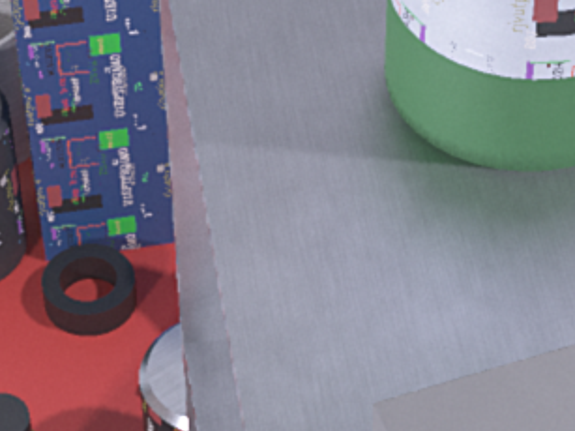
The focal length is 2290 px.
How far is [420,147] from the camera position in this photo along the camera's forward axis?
0.713m

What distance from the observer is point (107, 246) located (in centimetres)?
128.3

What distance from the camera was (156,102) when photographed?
1.224m

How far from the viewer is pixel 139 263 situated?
130.0cm

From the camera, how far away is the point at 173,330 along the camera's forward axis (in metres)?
1.124

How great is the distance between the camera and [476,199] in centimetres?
69.8
